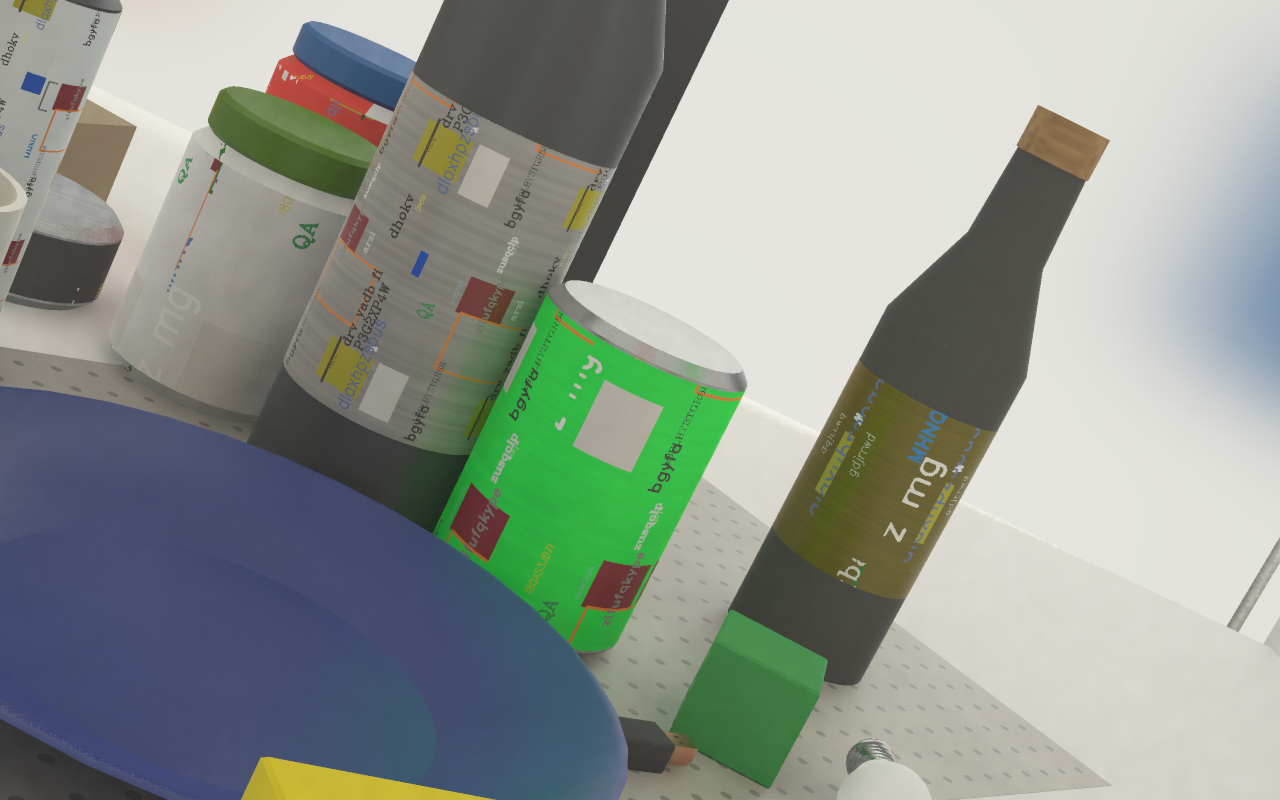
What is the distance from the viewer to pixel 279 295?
2.208ft

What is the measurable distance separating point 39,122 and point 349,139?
138 mm

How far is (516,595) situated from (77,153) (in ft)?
1.15

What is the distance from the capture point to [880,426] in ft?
2.32

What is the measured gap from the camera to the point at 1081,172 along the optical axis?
69.5 cm

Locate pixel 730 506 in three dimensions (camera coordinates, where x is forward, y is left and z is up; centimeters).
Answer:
(90.0, -4.3, -5.1)

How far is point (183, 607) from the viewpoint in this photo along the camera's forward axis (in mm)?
524

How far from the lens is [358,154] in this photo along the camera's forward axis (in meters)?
0.68

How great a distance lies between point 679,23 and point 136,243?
95.1 cm

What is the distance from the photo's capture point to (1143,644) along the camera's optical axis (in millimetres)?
1029

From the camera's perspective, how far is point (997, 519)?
3.795ft

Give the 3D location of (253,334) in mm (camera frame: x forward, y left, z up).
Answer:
(675, 139, 24)

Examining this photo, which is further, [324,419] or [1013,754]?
[1013,754]

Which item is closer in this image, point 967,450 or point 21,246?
point 21,246

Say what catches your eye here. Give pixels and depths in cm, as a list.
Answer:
- jar (238, 252): 66.4 cm
- bottle (917, 415): 70.1 cm

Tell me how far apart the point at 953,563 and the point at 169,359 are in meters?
0.48

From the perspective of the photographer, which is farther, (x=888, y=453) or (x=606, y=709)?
(x=888, y=453)

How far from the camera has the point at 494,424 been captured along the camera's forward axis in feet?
2.05
